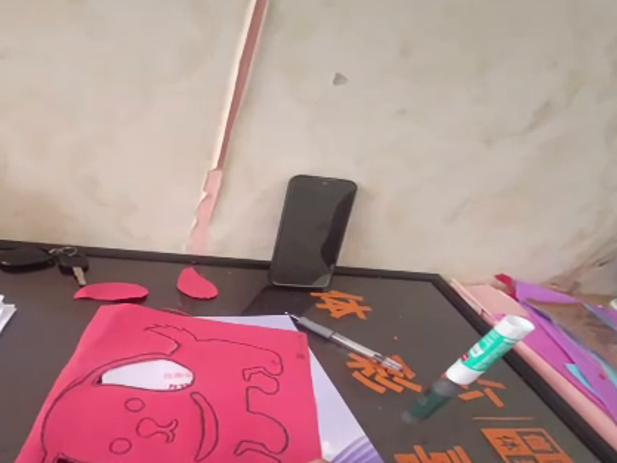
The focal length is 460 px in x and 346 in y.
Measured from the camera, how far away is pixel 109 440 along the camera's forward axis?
26.1 centimetres

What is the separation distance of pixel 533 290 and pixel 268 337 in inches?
17.73

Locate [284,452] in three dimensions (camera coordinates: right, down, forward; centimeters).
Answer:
(-1.3, 20.6, 29.6)

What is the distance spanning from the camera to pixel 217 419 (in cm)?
31.0

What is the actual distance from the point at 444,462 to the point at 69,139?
0.500 meters

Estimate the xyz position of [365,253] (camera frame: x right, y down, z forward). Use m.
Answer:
(0.069, 0.038, 0.618)

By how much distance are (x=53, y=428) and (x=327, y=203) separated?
0.402 m

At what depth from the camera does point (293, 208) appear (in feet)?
1.762

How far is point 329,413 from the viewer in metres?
0.351

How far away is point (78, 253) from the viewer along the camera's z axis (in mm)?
496

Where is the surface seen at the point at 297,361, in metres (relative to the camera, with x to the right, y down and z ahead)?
(-0.007, 0.154, 0.406)

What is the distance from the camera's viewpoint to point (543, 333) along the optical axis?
57.8cm

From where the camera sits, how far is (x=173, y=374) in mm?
346

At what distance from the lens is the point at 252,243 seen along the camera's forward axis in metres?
0.587

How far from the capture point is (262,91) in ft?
1.593
